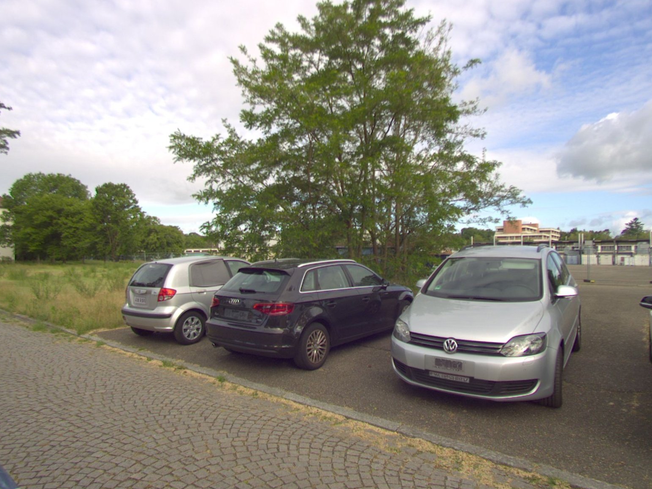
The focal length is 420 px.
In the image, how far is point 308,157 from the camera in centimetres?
1216

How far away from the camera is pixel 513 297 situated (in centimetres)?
458

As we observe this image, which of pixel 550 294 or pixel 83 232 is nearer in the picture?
pixel 550 294

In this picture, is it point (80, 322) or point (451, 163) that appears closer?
point (80, 322)

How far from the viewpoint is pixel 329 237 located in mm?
12467

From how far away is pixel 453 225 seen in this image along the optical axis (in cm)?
1518

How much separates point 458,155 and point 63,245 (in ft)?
203

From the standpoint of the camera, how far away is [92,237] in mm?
58994

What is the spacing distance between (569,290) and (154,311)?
5.99 m

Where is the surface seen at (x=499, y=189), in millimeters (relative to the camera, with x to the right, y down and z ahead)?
(6280, -1944, 15562)

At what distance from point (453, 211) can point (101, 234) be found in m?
58.3

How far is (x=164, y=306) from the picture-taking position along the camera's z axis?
687cm

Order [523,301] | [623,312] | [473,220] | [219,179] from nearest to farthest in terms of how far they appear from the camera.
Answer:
[523,301] → [623,312] → [219,179] → [473,220]

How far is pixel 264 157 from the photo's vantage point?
11.6m

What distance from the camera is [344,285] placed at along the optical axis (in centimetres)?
634

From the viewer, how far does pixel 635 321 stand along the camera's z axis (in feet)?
28.2

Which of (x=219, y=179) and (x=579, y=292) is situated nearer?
(x=579, y=292)

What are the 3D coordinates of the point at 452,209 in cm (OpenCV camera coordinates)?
(365, -100, 1237)

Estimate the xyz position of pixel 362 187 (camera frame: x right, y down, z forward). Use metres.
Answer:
(1.08, -1.63, 12.52)

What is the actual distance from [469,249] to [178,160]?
887cm

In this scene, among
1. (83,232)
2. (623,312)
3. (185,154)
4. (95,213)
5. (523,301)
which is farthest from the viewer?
(83,232)

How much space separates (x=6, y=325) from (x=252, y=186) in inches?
269

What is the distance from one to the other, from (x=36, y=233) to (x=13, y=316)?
63.4 metres
